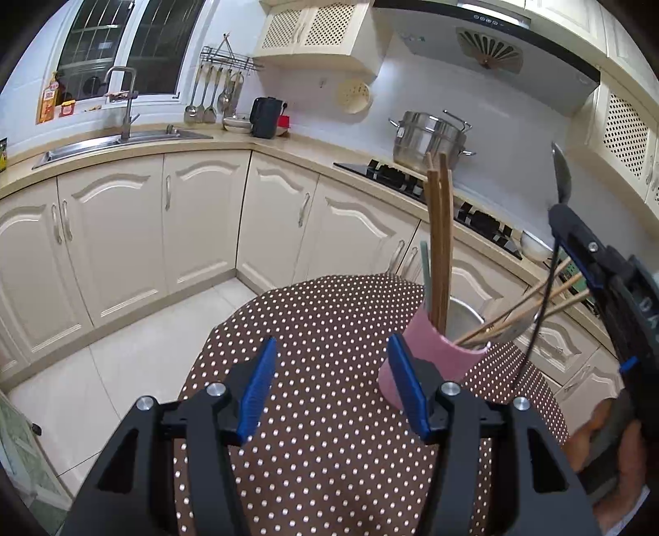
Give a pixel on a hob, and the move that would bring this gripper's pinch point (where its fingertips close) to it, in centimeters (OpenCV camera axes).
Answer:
(412, 177), offset (29.8, -39.7, 72.2)

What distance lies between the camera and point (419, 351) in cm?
20.9

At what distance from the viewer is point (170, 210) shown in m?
0.837

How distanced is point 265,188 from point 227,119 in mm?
660

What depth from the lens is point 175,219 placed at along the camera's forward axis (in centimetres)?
87.8

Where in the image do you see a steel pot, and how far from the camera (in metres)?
(428, 140), 0.810 metres

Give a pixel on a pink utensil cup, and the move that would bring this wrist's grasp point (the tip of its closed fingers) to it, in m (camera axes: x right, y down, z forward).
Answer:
(449, 356), offset (0.099, 0.032, 0.057)

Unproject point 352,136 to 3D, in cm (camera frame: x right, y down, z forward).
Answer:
(12.4, -81.5, 132.2)

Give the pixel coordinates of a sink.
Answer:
(115, 140)

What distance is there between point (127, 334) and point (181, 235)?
0.531m

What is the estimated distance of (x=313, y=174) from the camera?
0.889 metres

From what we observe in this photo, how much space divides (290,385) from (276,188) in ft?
3.054

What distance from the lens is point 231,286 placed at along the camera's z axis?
4.391 feet

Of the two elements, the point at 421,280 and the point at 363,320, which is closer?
the point at 363,320

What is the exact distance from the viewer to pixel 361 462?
0.181 m

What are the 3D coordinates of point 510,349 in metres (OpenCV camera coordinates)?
(0.345, 0.140, 0.384)

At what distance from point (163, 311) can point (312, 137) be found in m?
1.341

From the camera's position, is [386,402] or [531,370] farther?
[531,370]

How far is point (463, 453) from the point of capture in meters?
0.047

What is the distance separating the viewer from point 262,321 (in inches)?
11.56

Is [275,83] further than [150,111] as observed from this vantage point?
Yes

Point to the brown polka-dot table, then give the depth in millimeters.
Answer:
(330, 322), 327 millimeters
